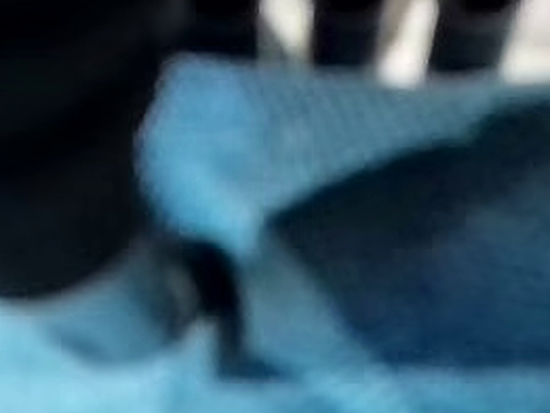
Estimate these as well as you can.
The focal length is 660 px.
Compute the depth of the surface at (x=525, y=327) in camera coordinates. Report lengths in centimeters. The depth is 8.5cm.
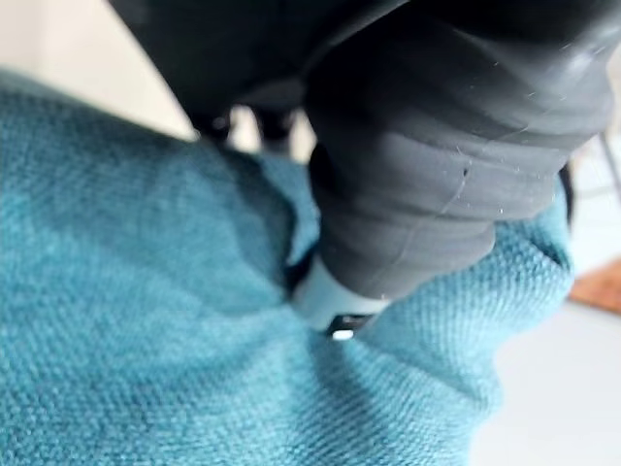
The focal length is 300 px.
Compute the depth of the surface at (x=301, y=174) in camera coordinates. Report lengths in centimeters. The depth is 10.1cm.
